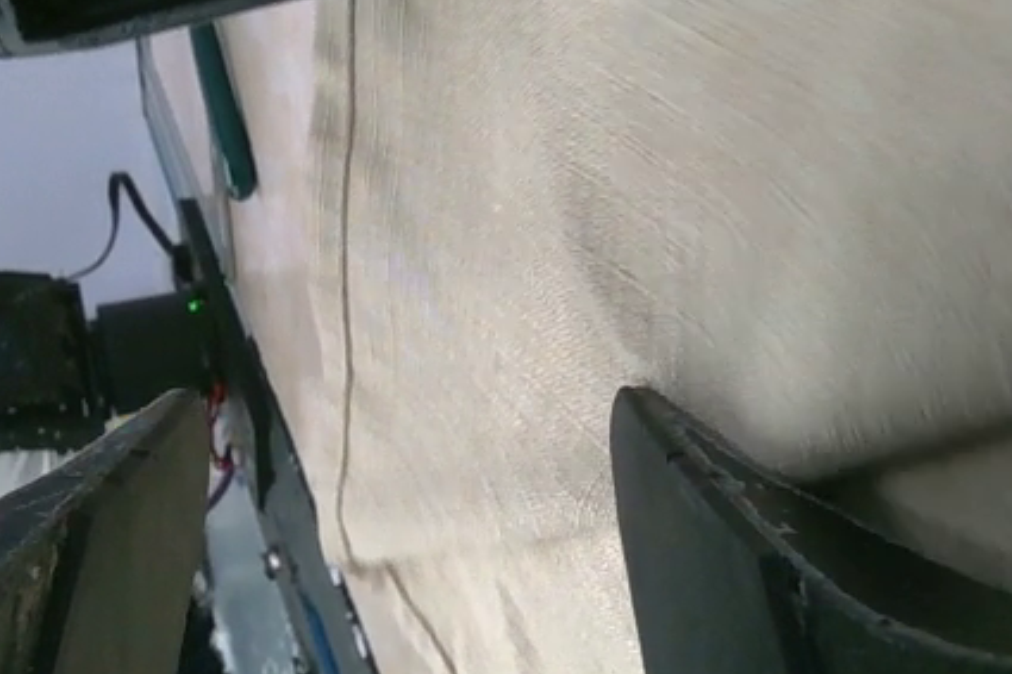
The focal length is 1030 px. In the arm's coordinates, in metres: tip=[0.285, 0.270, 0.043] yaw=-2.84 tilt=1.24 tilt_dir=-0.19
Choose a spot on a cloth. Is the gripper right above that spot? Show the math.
Cloth: pixel (896, 129)
Going straight down, the gripper lands at: (609, 371)
Error right in the image ≈ 0.049 m
Error up in the image ≈ 0.052 m
Image right, in the arm's axes = (cos(yaw), sin(yaw)) = (cos(-2.84), sin(-2.84)) = (-0.955, -0.297)
Image up, in the arm's axes = (-sin(yaw), cos(yaw)) = (0.297, -0.955)
Move = error right × image right + error up × image up = 0.049 × (-0.955, -0.297) + 0.052 × (0.297, -0.955) = (-0.031, -0.064) m
Goal = tip + move = (0.285, 0.270) + (-0.031, -0.064) = (0.254, 0.206) m
Length of the move = √((-0.031)² + (-0.064)²) = 0.071 m
Lined up (within 0.02 m)? 0.071 ≥ 0.02, so no
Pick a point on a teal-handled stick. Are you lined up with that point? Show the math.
Teal-handled stick: pixel (210, 60)
Going straight down, the gripper lands at: (609, 371)
Error right in the image ≈ -0.313 m
Error up in the image ≈ -0.014 m (measured in the arm's xy plane; from this camera angle, the point appears above the landing spot)
Image right, in the arm's axes = (cos(yaw), sin(yaw)) = (cos(-2.84), sin(-2.84)) = (-0.955, -0.297)
Image up, in the arm's axes = (-sin(yaw), cos(yaw)) = (0.297, -0.955)
Move = error right × image right + error up × image up = -0.313 × (-0.955, -0.297) + (-0.014) × (0.297, -0.955) = (0.295, 0.106) m
Goal = tip + move = (0.285, 0.270) + (0.295, 0.106) = (0.580, 0.376) m
Length of the move = √(0.295² + 0.106²) = 0.313 m
Lined up (within 0.02 m)? 0.313 ≥ 0.02, so no
